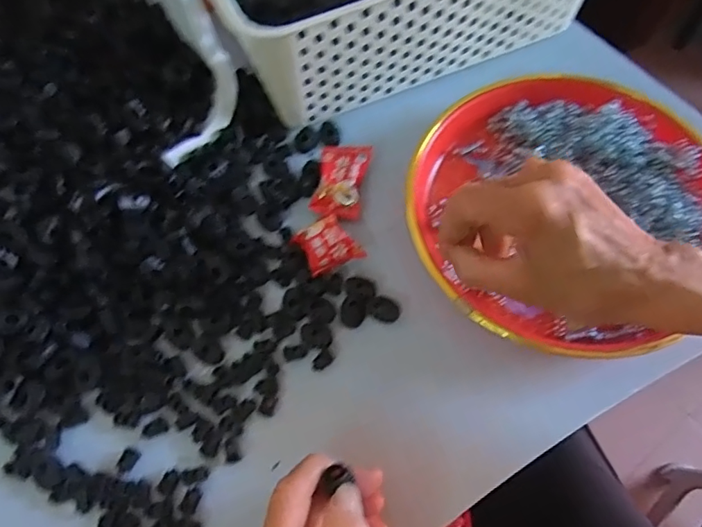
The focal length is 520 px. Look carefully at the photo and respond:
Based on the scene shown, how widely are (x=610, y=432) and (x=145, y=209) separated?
44.32 inches

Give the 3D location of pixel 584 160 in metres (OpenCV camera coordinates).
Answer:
(0.176, -0.077, 0.392)

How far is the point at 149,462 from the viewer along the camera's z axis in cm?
31.6

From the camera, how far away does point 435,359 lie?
0.352 metres

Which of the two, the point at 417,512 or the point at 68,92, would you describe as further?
the point at 68,92

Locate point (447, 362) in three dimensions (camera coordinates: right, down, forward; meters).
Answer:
(0.065, 0.066, 0.350)

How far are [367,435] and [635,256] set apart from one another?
18.5cm

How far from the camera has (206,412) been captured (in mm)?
328

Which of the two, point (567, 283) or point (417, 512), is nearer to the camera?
point (567, 283)

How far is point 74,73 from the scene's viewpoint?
0.361m

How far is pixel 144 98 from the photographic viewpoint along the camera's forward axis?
37.4cm

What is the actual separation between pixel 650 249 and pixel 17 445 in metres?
0.377

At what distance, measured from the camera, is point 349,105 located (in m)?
0.421

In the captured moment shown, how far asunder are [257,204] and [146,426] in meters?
0.172

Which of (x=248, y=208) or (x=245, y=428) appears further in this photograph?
(x=248, y=208)

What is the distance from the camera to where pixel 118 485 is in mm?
309

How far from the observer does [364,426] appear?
33.1 cm

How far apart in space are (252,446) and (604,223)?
0.238m

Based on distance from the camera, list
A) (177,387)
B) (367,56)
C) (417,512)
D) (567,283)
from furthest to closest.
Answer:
1. (367,56)
2. (177,387)
3. (417,512)
4. (567,283)

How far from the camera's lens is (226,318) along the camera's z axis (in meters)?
0.350

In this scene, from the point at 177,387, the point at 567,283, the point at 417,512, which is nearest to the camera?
the point at 567,283

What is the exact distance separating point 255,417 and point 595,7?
147.0 cm

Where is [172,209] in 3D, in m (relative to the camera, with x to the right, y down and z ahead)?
(-0.131, -0.040, 0.383)
